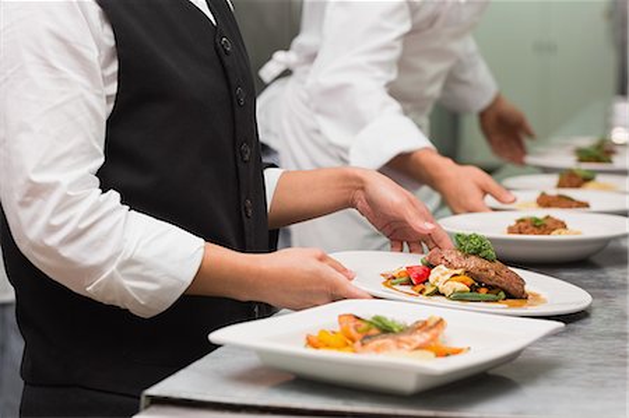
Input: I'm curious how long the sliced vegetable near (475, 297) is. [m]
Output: approximately 0.06 meters
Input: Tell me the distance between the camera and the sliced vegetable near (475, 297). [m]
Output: approximately 1.81 meters
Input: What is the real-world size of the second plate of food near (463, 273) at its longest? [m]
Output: approximately 0.27 meters
